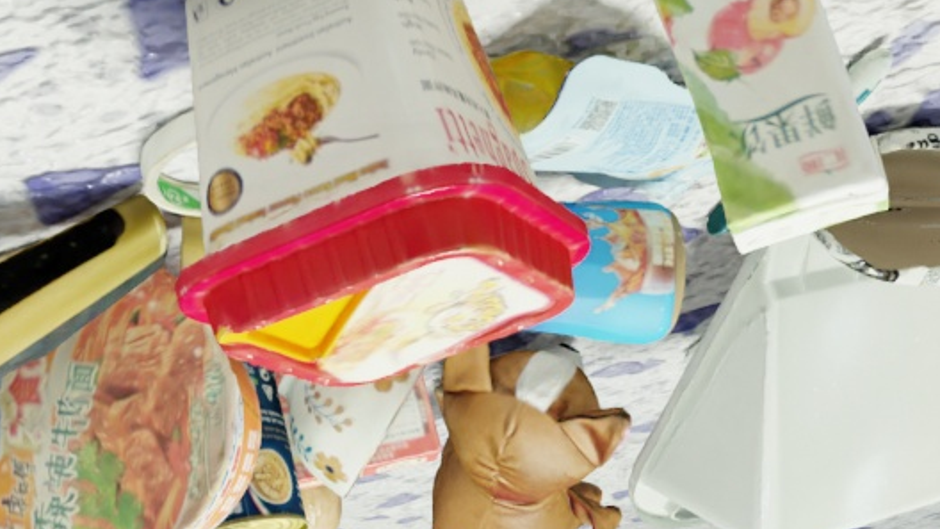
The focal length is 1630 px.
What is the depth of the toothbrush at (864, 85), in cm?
78.9
